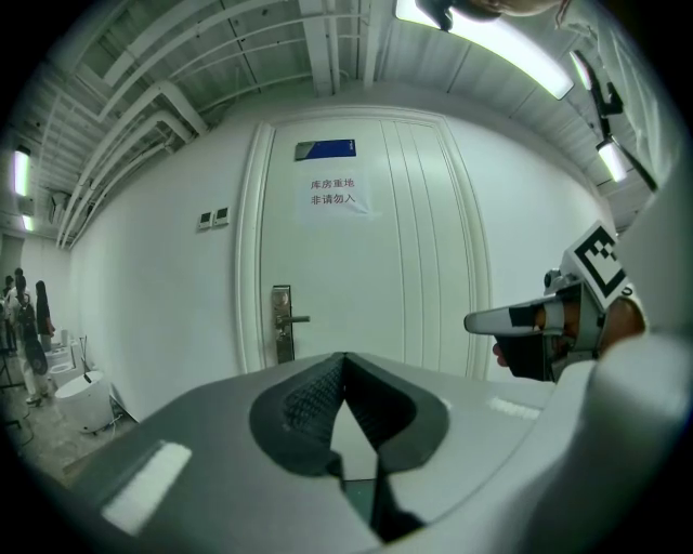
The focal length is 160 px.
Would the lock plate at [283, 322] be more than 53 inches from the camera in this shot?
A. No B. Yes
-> A
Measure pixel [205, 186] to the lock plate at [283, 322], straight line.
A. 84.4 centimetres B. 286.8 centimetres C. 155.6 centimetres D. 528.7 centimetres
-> A
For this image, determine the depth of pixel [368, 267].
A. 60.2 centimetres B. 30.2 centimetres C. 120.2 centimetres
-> A
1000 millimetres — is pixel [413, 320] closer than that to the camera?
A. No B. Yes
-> B
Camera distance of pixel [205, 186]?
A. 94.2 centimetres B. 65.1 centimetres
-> B
